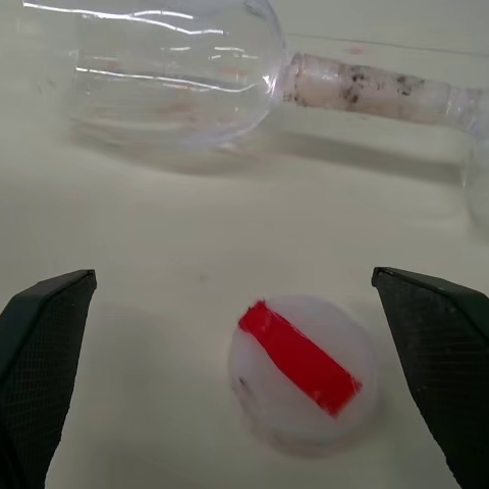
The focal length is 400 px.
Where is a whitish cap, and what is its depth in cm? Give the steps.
Location: (302, 372)
Edges: (297, 296), (309, 454)
Apparent span = √((309 − 297)² + (454 − 296)²) = 158 px
Physical span ≈ 4.0 cm
Distance = focal length × physical span / apparent span = 400 × 4.0 / 158 = 10.1 cm
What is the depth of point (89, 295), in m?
0.09
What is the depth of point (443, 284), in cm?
7.9
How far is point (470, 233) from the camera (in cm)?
14.2
